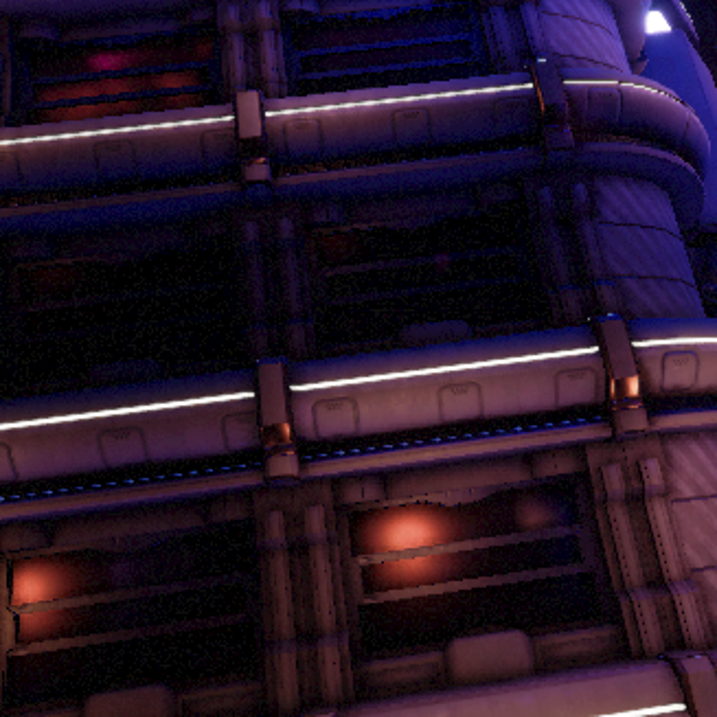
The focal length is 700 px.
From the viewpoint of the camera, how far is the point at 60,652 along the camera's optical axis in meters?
10.4

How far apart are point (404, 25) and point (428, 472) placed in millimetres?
8712

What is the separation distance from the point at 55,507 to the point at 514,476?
6646 millimetres

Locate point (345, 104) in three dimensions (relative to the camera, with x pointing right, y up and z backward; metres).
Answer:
(-0.20, 4.26, -11.51)

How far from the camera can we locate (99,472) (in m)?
10.2

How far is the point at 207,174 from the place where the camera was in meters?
11.6

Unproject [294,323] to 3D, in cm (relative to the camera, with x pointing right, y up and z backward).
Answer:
(-98, 58, -1110)

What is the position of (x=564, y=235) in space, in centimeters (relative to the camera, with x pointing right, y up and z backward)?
(353, 211, -1173)

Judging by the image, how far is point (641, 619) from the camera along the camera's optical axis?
384 inches

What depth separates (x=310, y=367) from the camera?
10.3 metres

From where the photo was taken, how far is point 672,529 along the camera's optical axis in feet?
33.8

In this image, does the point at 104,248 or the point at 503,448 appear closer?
the point at 503,448

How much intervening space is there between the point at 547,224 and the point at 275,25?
20.9ft

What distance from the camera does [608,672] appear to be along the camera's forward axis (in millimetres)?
9187

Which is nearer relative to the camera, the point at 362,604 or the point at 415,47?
the point at 362,604

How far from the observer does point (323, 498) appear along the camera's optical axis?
1043cm

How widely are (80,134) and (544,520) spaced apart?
962 centimetres

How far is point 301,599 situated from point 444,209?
6748 mm

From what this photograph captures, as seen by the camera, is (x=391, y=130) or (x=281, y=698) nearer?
(x=281, y=698)

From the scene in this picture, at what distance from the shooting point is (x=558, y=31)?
43.0 ft

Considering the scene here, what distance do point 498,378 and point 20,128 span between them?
344 inches

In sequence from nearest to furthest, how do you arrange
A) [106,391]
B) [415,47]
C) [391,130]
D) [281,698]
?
[281,698] < [106,391] < [391,130] < [415,47]

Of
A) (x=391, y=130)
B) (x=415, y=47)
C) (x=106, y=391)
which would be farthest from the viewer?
(x=415, y=47)
